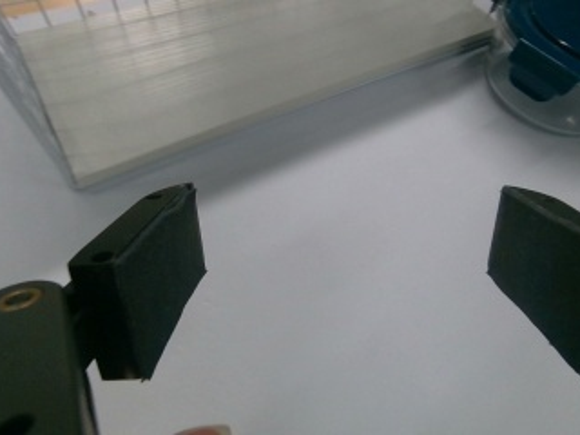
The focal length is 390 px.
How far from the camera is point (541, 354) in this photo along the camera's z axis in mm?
218

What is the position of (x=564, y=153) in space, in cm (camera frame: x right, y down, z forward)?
(22.5, -5.3, 30.4)

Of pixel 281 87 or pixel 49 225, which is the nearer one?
pixel 49 225

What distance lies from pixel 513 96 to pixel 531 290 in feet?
0.939

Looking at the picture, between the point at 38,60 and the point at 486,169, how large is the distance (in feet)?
1.122

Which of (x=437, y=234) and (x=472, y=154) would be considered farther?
(x=472, y=154)

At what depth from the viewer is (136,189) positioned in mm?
261

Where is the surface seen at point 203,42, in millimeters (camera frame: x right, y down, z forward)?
(-68, -141, 321)

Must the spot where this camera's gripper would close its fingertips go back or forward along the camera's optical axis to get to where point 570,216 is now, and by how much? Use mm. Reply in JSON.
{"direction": "back", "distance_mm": 27}

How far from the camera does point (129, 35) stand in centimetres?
32.1

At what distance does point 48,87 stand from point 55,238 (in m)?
0.116

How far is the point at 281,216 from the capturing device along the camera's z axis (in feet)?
0.842

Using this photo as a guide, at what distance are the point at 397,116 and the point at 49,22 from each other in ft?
0.931

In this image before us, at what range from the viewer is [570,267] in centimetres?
7.7

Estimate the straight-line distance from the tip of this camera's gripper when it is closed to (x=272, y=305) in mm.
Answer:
132

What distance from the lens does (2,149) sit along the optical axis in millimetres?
270

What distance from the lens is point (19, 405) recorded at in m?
0.051

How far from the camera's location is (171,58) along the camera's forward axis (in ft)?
1.013

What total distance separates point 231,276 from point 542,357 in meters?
0.188

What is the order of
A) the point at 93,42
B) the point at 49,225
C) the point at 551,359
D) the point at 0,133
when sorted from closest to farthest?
the point at 551,359 < the point at 49,225 < the point at 0,133 < the point at 93,42

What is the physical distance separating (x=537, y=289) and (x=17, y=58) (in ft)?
1.111

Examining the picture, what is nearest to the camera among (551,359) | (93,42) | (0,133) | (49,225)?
(551,359)

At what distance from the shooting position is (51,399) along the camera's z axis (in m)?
0.051

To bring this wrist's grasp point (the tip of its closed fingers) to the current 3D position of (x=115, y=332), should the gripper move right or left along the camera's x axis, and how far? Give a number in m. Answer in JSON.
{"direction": "left", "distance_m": 0.046}

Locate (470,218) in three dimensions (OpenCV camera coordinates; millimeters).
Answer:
(126, 1, 265)

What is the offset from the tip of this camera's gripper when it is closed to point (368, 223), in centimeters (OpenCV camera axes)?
(3.9, 0.9, 15.1)

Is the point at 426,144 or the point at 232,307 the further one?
the point at 426,144
